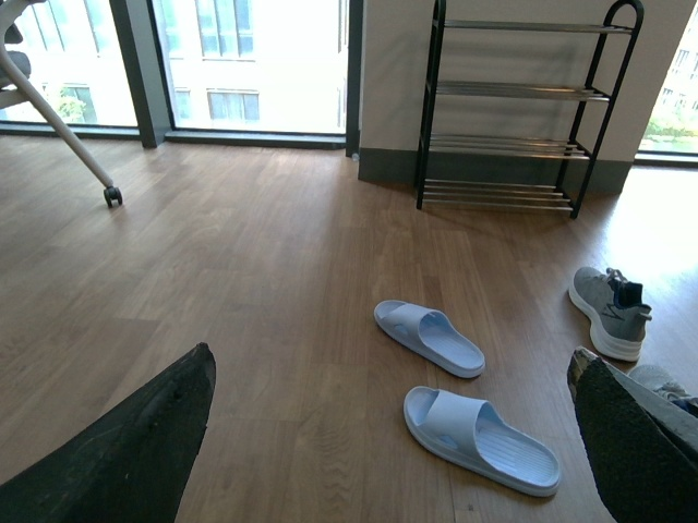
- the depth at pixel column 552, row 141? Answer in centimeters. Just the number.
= 132.7
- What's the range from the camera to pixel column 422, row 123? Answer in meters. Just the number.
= 1.328
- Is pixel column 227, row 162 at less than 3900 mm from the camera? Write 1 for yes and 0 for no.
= 1
